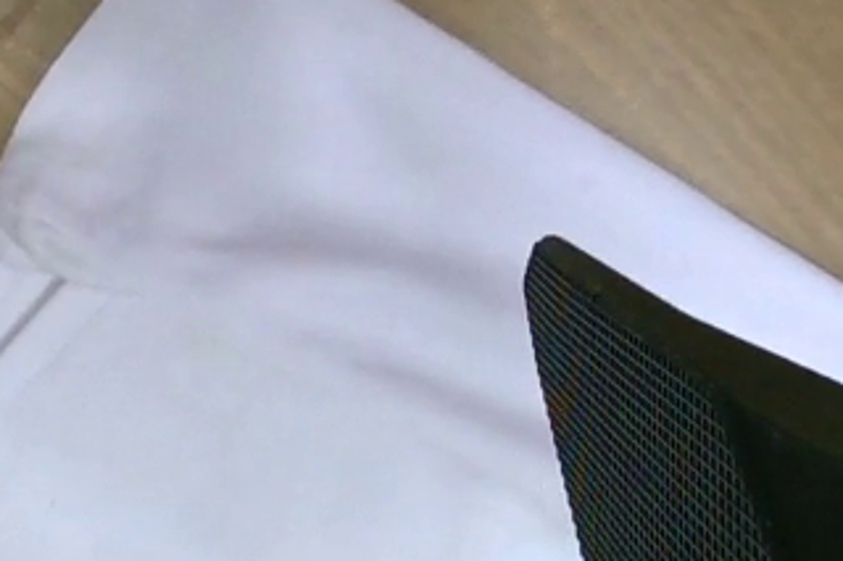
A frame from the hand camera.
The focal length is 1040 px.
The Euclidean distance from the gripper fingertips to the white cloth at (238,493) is 0.14 m.
